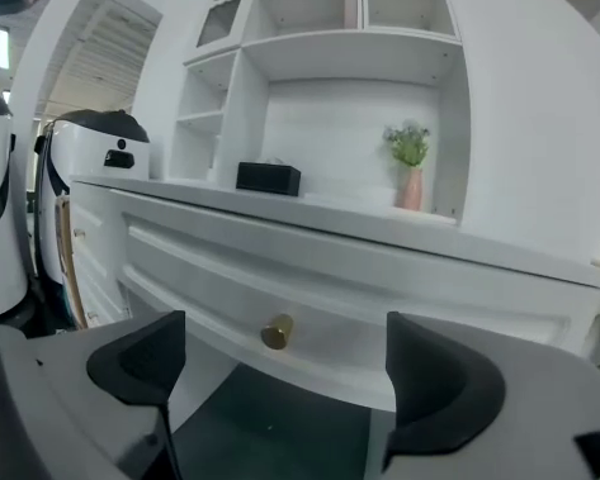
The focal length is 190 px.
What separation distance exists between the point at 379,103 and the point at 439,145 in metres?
0.260

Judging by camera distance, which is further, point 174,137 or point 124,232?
point 174,137

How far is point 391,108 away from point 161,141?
122.6cm

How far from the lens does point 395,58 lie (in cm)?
41.7

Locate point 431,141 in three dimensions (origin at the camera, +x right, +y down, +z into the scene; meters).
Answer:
(0.466, -0.333, 0.545)

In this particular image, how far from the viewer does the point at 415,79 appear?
490 millimetres

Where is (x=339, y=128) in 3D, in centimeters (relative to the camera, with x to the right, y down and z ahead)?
(15.1, -41.1, 63.5)

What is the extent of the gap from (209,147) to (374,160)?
71.7cm

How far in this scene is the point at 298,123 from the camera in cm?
67.3

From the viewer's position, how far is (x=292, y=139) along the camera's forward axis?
693 mm

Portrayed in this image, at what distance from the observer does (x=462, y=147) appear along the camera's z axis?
380 millimetres

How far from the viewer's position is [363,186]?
644mm

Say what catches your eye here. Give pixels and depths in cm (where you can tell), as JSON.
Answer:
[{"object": "small plant", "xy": [410, 153], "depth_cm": 48.3}, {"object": "drawer", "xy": [215, 275]}, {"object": "small brass knob", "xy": [277, 332]}, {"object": "black box", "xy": [268, 177], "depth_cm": 60.7}]

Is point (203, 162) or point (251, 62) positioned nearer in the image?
point (251, 62)

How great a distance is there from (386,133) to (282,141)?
0.396 metres

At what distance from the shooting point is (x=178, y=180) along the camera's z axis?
0.634 metres

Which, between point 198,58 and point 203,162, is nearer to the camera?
point 198,58

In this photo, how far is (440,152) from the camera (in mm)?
517
